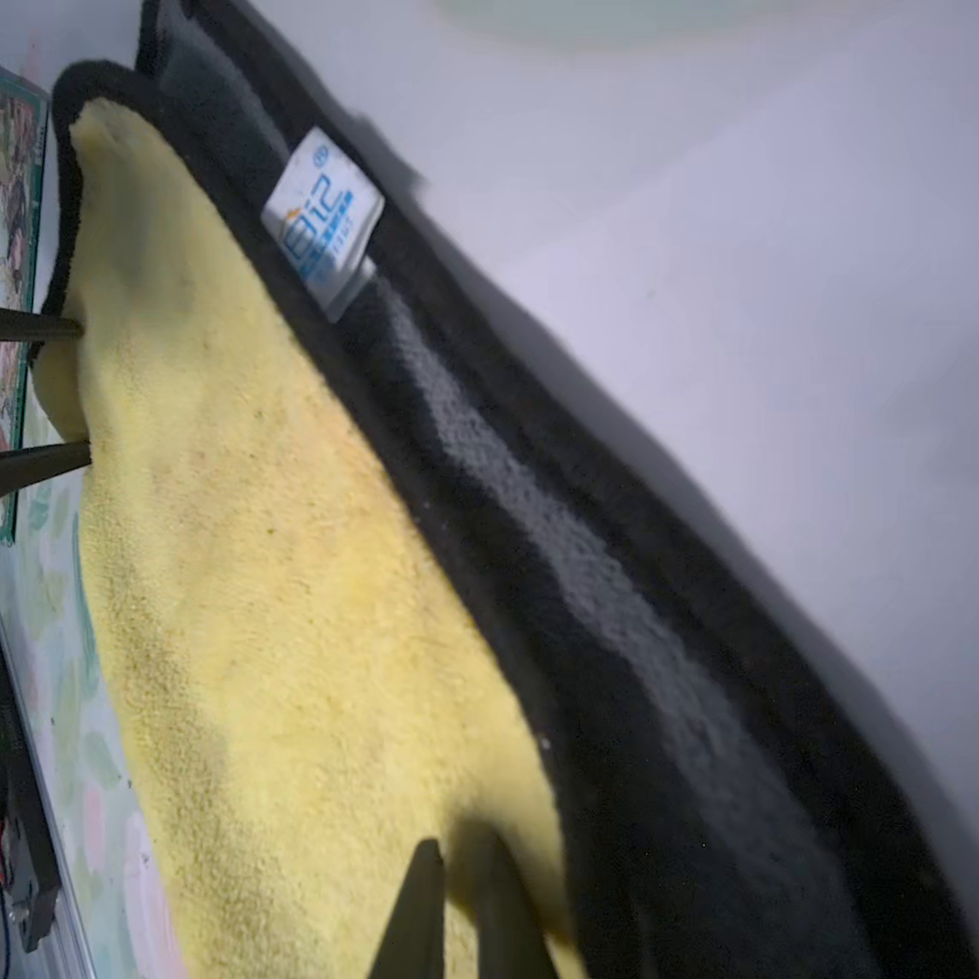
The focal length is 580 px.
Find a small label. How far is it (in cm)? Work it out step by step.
Position in the image: (323, 231)
Edges: (288, 259), (370, 179)
Size in the image = √((370 - 288)² + (259 - 179)²) = 115 px
Actual size ≈ 2.4 cm
Distance from the camera = focal length × actual size / size in the image = 580 × 2.4 / 115 = 12.1 cm
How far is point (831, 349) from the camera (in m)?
0.062
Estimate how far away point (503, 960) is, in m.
0.069
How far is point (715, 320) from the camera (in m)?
0.070
